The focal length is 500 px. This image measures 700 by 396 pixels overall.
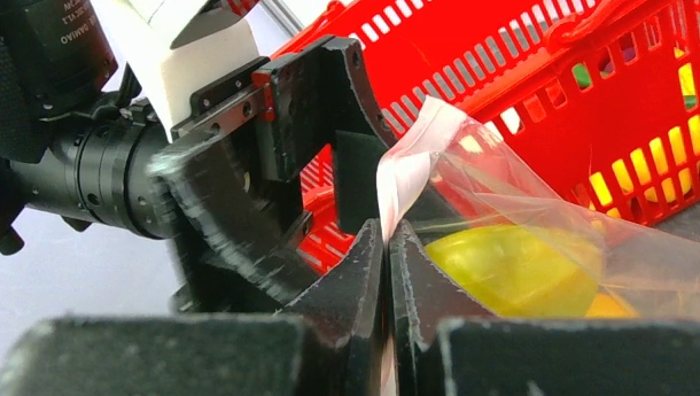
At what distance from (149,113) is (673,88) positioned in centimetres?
30.6

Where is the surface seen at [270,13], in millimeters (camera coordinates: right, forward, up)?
(-160, 1003, 375)

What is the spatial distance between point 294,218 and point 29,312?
0.692m

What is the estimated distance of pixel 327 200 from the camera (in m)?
0.312

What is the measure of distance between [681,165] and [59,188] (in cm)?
39.4

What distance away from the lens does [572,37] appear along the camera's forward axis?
0.248 m

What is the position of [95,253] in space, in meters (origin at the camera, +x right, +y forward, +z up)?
(-0.395, 0.814, -0.085)

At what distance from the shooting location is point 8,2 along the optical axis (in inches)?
6.63

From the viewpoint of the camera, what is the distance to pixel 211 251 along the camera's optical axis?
15.6 centimetres

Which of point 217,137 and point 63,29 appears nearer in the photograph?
point 217,137

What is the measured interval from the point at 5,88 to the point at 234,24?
0.083 metres

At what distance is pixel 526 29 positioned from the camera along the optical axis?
21.37 inches

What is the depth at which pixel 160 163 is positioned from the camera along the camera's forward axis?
0.453ft

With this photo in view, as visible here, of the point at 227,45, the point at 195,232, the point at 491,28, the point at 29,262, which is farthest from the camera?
the point at 29,262

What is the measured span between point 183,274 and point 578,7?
54.8cm

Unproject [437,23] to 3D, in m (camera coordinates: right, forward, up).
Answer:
(0.099, 0.540, 0.195)

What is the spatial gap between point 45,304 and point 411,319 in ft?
2.762

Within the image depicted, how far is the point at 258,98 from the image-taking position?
0.186m

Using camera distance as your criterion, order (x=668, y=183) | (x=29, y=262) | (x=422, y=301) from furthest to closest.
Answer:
(x=29, y=262) → (x=668, y=183) → (x=422, y=301)

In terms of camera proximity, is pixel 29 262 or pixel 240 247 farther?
pixel 29 262

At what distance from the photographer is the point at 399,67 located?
1.858 ft

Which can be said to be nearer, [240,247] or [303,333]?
[303,333]

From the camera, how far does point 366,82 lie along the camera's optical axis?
229 millimetres
